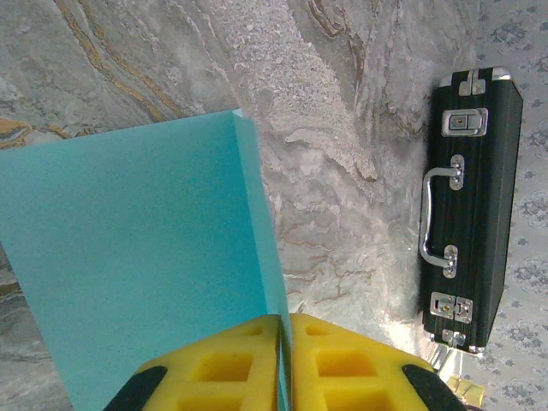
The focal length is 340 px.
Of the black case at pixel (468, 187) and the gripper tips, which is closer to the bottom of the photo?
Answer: the gripper tips
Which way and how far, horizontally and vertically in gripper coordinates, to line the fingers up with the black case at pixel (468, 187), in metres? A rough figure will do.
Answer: right by 0.19 m; down by 0.06 m
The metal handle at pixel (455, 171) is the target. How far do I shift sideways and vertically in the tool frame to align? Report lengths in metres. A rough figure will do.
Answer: right by 0.17 m; down by 0.04 m
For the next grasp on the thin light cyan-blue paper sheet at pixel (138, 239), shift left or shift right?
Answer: left
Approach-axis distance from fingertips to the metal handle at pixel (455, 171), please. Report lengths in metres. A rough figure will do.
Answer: 0.25 m
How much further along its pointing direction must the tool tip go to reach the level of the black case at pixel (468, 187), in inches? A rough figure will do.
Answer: 10 in
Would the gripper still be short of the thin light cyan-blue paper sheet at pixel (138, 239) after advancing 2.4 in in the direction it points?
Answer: no
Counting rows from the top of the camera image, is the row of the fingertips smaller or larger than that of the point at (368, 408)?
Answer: smaller
